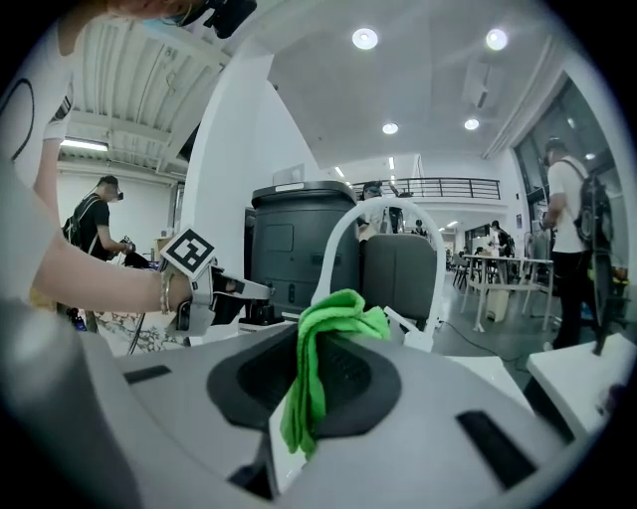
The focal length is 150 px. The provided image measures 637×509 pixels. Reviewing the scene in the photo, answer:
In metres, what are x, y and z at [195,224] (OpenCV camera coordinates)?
(-0.441, -0.115, 0.488)

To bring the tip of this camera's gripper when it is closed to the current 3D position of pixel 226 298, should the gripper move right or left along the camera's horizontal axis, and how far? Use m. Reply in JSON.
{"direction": "left", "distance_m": 0.137}

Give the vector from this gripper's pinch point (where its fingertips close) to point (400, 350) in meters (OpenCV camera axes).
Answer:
(0.052, -0.005, -0.046)

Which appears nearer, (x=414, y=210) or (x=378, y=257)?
(x=414, y=210)

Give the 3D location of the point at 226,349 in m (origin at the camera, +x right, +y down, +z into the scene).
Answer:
(-0.042, 0.047, 0.061)

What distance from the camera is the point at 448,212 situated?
3830 millimetres

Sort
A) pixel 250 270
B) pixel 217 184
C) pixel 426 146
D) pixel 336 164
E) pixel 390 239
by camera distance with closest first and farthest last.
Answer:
pixel 217 184 → pixel 390 239 → pixel 250 270 → pixel 426 146 → pixel 336 164

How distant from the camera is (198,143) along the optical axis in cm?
52.2

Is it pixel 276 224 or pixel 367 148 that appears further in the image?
pixel 367 148

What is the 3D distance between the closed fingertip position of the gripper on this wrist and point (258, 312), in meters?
0.179

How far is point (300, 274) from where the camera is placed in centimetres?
64.0

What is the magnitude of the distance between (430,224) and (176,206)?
2.704 m

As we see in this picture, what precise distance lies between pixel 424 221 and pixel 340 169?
647.3 centimetres

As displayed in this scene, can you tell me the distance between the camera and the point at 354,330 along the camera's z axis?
89 mm

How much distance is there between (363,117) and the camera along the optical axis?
133.75 inches

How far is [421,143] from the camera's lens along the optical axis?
12.118 feet

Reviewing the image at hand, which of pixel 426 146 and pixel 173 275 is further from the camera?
pixel 426 146

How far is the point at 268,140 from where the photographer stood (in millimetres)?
1810

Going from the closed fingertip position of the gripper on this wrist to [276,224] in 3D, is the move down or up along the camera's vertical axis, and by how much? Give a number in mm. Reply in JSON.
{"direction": "up", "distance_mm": 190}

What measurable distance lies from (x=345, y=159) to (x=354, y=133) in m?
1.205

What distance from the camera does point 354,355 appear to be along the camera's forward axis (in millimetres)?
63

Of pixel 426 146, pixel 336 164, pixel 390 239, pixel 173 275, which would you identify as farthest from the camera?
pixel 336 164

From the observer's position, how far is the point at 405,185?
4545 millimetres

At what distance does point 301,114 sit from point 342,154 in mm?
2165

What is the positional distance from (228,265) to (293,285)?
0.303 metres

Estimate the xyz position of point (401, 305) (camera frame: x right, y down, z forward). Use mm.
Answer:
(460, 263, 673)

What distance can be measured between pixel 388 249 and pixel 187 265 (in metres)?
0.729
